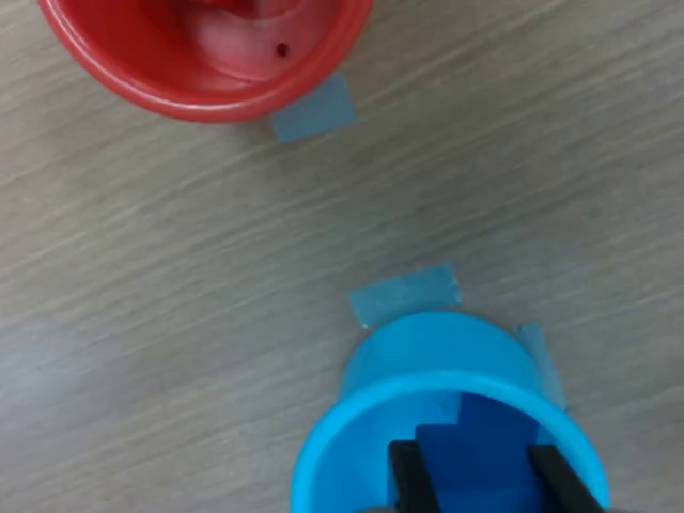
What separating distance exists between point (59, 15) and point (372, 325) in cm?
16.0

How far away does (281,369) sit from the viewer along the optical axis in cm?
28.3

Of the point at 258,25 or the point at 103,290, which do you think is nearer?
the point at 258,25

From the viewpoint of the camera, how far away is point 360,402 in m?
0.201

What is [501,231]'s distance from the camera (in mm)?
254

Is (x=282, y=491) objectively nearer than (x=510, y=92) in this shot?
No

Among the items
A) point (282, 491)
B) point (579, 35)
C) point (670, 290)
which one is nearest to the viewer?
point (579, 35)

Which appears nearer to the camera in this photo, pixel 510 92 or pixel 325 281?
pixel 510 92

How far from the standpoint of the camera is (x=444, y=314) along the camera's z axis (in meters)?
0.257

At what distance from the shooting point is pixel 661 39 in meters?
0.228

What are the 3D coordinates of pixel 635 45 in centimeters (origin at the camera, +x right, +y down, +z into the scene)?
(10.2, -7.4, 22.9)

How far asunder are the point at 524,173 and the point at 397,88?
2.26 inches

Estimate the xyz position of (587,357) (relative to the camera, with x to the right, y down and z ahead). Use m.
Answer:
(0.099, 0.040, 0.266)

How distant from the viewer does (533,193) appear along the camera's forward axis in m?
0.248

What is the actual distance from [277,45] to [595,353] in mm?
172

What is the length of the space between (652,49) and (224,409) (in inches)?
8.73

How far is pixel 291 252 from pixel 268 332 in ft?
0.124

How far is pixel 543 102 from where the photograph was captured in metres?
0.238

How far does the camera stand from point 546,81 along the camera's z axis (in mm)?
236

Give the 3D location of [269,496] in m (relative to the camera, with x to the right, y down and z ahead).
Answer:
(-0.033, 0.110, 0.304)

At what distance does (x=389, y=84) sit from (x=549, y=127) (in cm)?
6.1

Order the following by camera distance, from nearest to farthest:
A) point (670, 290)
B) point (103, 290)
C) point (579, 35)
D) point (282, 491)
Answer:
point (579, 35) < point (670, 290) < point (103, 290) < point (282, 491)

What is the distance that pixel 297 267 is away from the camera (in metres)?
0.268
